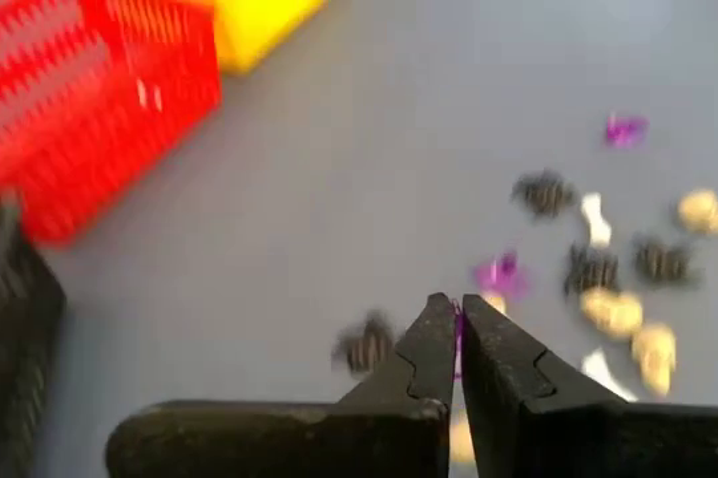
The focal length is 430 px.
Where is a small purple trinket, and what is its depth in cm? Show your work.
Position in the image: (626, 128)
Edges: (605, 130), (645, 132)
Apparent span = sqrt((645 - 605)**2 + (132 - 130)**2) = 40 px
Real span ~ 2.5 cm
Distance = focal length * real span / apparent span = 430 * 2.5 / 40 = 26.9 cm
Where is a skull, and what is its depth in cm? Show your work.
Position in the image: (653, 343)
Edges: (652, 324), (656, 392)
Apparent span = sqrt((656 - 652)**2 + (392 - 324)**2) = 68 px
Real span ~ 2.7 cm
Distance = focal length * real span / apparent span = 430 * 2.7 / 68 = 17.1 cm
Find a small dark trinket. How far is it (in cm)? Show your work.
Position in the image: (595, 264)
Edges: (570, 269), (617, 267)
Apparent span = sqrt((617 - 570)**2 + (269 - 267)**2) = 47 px
Real span ~ 2.2 cm
Distance = focal length * real span / apparent span = 430 * 2.2 / 47 = 20.1 cm
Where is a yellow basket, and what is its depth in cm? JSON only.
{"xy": [254, 21], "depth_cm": 26.8}
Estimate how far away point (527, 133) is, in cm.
25.5
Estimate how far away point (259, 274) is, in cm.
20.4
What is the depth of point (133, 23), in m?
0.262
